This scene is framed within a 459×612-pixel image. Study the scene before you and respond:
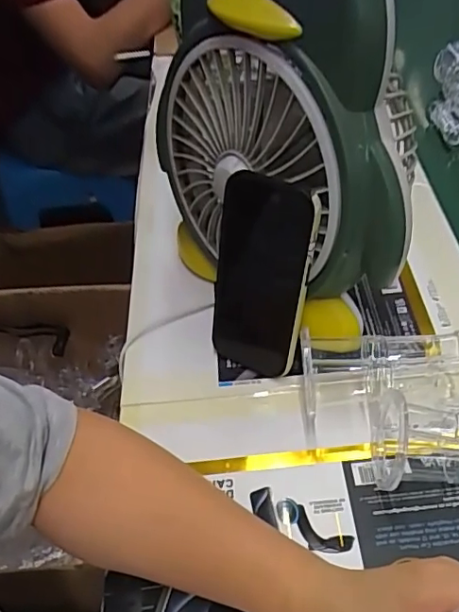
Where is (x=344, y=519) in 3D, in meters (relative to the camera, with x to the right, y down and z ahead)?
(0.081, 0.151, 0.357)

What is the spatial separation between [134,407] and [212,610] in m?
0.183

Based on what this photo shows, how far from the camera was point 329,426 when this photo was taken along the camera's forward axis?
409 mm

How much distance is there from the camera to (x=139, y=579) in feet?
1.075

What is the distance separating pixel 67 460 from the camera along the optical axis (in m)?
0.330

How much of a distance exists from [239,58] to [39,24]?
31.46 inches

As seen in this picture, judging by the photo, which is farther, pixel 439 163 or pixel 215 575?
pixel 439 163

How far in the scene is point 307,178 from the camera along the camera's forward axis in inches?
15.99

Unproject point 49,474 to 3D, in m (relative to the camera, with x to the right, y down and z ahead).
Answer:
(-0.112, 0.106, 0.334)

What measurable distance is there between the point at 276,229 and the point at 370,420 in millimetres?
178

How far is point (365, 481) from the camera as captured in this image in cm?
37.7

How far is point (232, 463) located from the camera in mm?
398

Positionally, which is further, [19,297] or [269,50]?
[19,297]

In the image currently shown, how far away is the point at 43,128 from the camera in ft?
4.125

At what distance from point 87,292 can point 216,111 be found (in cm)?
40.5

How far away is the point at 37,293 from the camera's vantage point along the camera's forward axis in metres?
0.797

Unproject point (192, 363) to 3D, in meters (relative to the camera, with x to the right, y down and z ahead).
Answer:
(-0.032, 0.053, 0.477)

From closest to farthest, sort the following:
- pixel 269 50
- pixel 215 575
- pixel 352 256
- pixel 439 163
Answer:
1. pixel 215 575
2. pixel 269 50
3. pixel 352 256
4. pixel 439 163

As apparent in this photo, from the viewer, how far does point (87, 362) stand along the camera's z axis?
32.96 inches

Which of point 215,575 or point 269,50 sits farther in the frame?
point 269,50

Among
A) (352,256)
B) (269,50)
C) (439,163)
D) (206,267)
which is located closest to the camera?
(269,50)

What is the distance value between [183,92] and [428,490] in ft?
1.161

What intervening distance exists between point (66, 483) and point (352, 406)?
21.4cm
